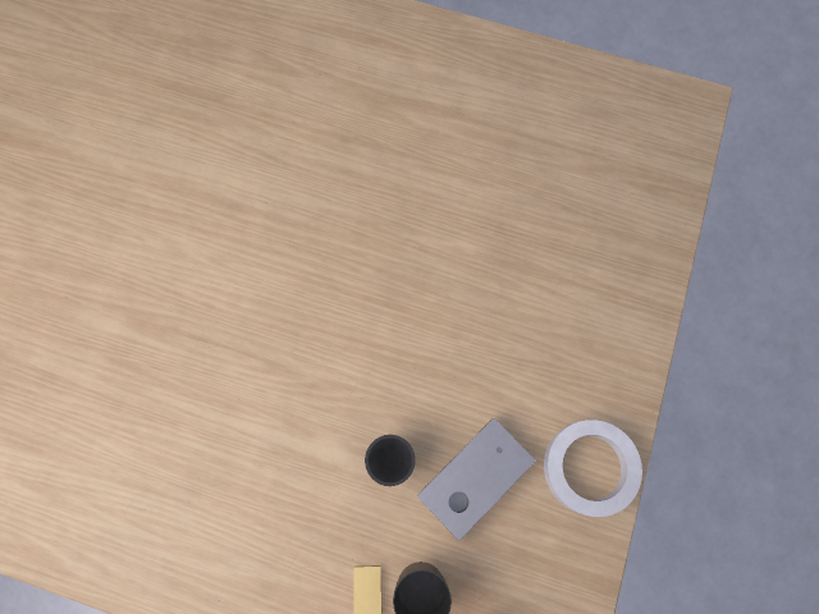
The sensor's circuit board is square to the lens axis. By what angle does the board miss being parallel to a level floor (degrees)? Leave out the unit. 14
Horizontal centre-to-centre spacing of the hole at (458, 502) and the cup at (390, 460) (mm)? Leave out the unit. 91
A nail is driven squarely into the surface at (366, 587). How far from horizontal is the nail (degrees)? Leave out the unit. 90
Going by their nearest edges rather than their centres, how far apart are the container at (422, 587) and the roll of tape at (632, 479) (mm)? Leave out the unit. 160
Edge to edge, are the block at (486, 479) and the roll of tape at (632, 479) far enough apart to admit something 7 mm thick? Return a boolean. true
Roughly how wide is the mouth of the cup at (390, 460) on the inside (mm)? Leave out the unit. 49
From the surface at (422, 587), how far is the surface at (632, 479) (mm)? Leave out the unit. 274
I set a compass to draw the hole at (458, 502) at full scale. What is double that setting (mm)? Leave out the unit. 23
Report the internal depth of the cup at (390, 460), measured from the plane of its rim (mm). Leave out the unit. 55
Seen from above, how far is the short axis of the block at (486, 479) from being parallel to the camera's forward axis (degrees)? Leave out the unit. 44
